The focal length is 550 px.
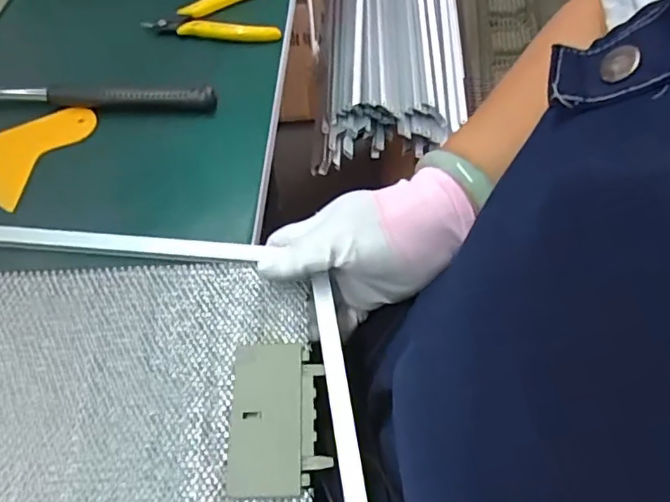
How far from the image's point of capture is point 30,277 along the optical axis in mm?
365

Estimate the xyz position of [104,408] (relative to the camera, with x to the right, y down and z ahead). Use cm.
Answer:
(-13.8, 9.4, 33.2)

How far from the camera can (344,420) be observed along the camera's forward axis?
1.164ft

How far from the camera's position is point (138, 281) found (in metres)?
0.366

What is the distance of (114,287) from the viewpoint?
365 millimetres

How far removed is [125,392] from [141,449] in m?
0.035

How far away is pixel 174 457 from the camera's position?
0.318 m

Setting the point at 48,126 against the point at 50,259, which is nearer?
the point at 50,259

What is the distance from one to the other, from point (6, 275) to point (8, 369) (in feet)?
0.204

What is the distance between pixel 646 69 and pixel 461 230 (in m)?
0.154

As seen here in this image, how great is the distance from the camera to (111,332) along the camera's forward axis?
0.352 metres

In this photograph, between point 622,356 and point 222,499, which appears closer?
point 622,356

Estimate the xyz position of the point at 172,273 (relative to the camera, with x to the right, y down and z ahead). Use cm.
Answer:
(-10.9, 1.4, 36.8)

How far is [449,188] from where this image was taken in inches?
12.89

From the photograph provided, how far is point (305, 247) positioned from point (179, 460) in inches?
5.55

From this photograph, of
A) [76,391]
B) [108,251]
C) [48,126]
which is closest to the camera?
[76,391]

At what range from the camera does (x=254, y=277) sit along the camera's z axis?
0.367 metres

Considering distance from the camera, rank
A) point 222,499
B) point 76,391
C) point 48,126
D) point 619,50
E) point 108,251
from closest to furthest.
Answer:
1. point 619,50
2. point 222,499
3. point 76,391
4. point 108,251
5. point 48,126

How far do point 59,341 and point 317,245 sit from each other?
176mm

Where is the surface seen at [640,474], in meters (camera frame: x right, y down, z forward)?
(0.084, 0.062, 0.157)

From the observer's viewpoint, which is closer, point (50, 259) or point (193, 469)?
point (193, 469)

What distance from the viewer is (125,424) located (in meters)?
0.327
